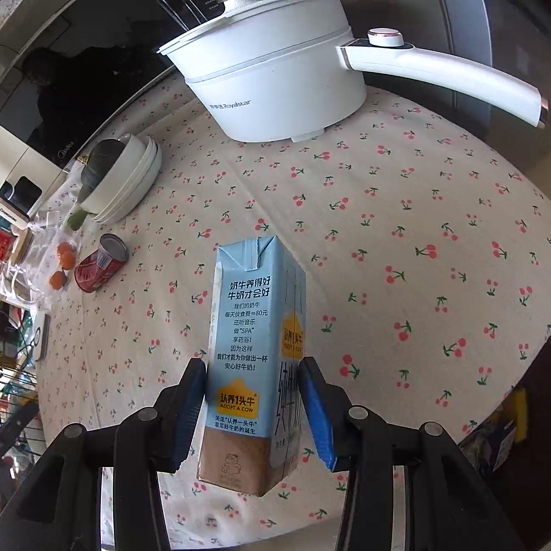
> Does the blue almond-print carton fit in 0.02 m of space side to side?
No.
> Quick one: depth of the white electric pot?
Close to 0.201 m.
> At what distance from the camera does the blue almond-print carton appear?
0.091 m, roughly.
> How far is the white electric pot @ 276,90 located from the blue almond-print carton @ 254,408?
I get 0.273 m.
